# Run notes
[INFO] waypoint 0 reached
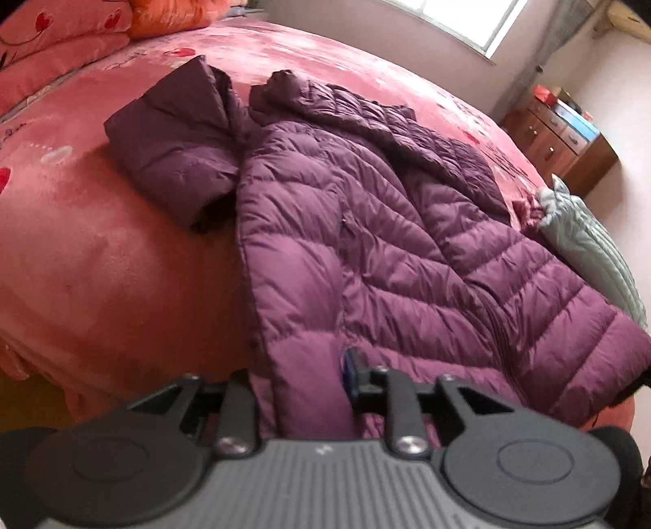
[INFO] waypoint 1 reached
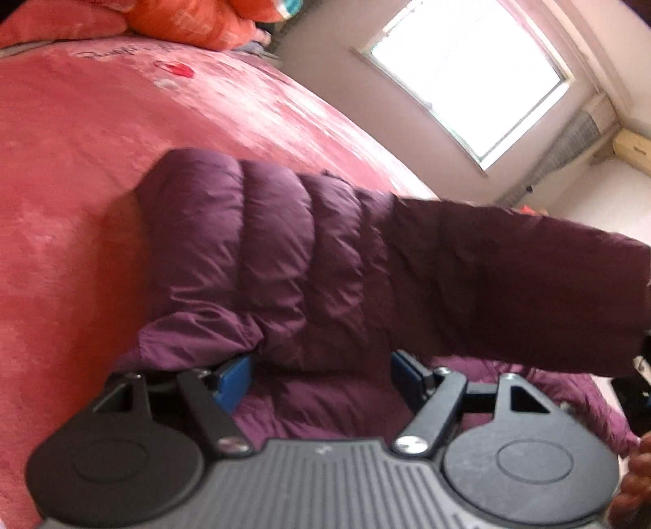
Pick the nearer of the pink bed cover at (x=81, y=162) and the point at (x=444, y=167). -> The pink bed cover at (x=81, y=162)
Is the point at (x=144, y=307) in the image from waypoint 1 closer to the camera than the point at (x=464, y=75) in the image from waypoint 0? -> Yes
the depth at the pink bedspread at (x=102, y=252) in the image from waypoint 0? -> Around 210 mm
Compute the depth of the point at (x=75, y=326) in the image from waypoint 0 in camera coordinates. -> Around 175 mm
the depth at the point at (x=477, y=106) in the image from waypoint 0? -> Around 1917 mm
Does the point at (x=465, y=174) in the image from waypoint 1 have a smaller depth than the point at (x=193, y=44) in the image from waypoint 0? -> No
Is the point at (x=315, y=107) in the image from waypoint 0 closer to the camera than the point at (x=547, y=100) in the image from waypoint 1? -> Yes
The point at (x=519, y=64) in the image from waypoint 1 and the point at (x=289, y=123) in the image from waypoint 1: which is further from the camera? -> The point at (x=519, y=64) in the image from waypoint 1
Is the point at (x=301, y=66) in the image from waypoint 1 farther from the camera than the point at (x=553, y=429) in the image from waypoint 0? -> Yes
